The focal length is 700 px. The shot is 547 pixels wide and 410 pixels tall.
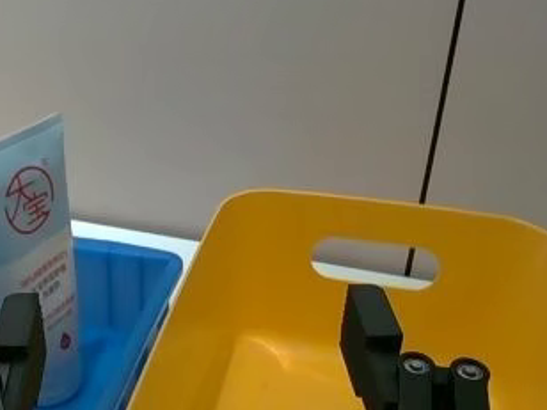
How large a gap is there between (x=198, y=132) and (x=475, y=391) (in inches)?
16.10

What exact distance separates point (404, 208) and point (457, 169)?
0.107 metres

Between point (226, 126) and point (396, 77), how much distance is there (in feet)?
0.423

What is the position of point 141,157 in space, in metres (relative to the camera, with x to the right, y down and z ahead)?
(-0.109, -0.039, 0.567)

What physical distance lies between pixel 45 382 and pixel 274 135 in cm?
24.4

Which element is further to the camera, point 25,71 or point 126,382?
point 25,71

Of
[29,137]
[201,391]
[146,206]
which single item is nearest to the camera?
[29,137]

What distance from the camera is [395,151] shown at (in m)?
0.514

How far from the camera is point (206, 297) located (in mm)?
418

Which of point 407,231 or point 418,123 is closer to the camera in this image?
point 407,231

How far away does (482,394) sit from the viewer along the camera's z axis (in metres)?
0.158

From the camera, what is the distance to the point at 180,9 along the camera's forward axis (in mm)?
497

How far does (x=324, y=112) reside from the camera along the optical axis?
512 millimetres

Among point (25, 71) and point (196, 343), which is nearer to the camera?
point (196, 343)

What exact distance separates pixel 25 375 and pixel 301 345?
0.340 m

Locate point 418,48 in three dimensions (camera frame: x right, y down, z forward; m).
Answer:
(0.092, -0.101, 0.477)

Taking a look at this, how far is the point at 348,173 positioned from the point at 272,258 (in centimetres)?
11.0

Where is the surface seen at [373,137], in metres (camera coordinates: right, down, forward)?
(0.069, -0.047, 0.513)

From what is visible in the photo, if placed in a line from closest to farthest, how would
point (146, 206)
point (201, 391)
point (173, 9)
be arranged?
1. point (201, 391)
2. point (173, 9)
3. point (146, 206)

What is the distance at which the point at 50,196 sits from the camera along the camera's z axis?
1.219 feet

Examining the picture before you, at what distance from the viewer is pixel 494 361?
443 mm

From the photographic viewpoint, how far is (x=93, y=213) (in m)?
0.609

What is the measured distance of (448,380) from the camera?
0.534 feet
